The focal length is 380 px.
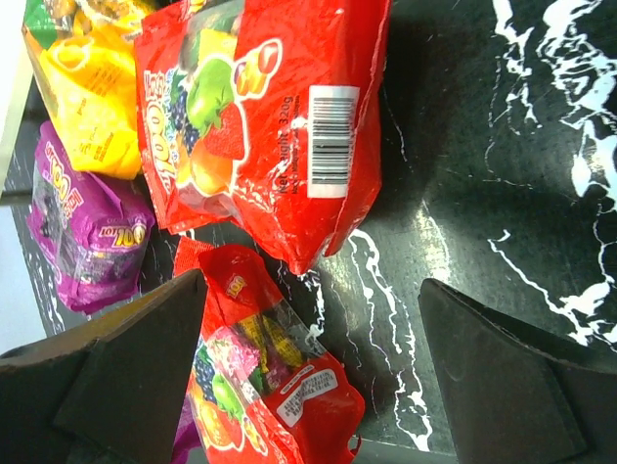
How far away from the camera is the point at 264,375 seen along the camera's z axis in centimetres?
23.3

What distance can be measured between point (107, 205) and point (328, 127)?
0.801 ft

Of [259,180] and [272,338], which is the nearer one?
[259,180]

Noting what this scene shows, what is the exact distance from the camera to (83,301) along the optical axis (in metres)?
0.387

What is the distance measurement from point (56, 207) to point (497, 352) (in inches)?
15.71

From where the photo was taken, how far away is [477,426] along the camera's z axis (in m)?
0.097

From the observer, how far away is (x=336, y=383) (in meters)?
0.249

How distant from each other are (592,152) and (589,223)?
2.9cm

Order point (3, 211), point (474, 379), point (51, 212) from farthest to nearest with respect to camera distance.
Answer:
point (3, 211) → point (51, 212) → point (474, 379)

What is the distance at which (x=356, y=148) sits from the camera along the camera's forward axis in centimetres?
16.3

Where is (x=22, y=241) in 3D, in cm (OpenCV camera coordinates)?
(-51.7, 1.7, 68.9)

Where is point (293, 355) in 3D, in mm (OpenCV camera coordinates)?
(-10, 81, 251)

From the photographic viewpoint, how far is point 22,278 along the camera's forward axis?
0.721m

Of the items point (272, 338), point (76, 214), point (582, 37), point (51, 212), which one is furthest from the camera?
point (51, 212)

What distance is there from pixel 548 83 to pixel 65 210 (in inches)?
14.25

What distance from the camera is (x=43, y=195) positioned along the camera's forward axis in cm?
38.3

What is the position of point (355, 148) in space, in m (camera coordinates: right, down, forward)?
(0.020, -0.035, 0.163)

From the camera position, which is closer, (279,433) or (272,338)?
(279,433)

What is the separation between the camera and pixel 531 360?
0.074m

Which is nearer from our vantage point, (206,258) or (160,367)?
(160,367)

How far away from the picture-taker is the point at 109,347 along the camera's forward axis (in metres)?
0.080

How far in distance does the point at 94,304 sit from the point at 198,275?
316 mm

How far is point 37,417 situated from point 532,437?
0.290 feet
